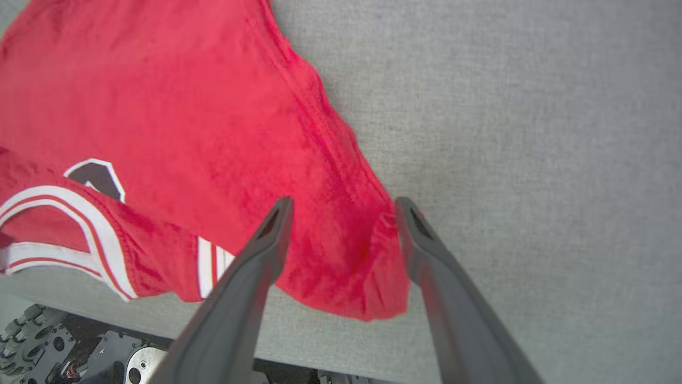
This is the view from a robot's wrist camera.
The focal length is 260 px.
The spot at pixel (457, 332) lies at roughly 62mm from the camera.
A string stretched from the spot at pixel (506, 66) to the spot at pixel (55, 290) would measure 362mm.
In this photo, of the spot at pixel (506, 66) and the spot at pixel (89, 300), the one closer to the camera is the spot at pixel (506, 66).
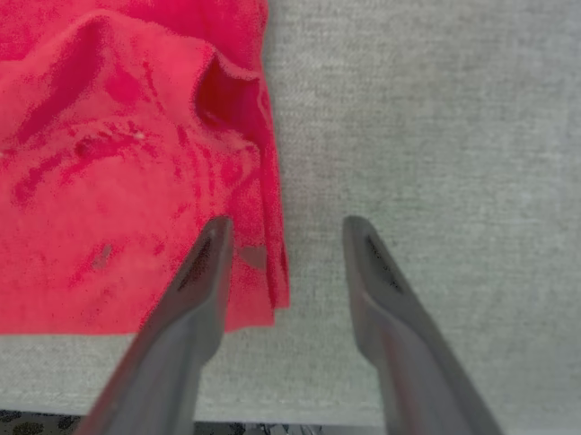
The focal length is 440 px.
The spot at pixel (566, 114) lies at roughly 112mm from the camera.
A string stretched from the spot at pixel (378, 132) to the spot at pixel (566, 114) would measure 48mm.
